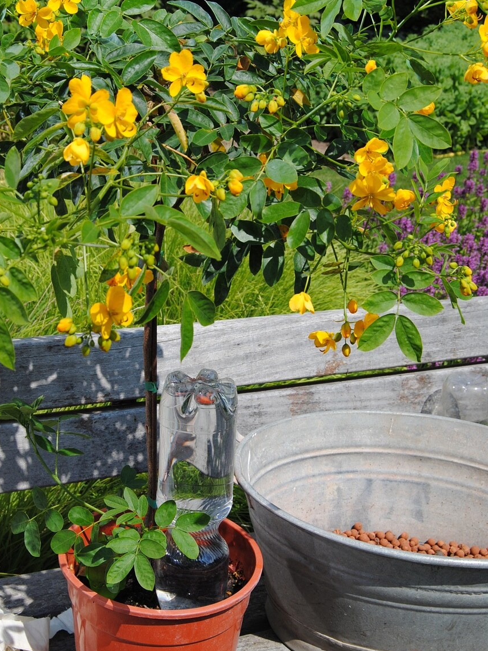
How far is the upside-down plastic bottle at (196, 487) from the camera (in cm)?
116.9
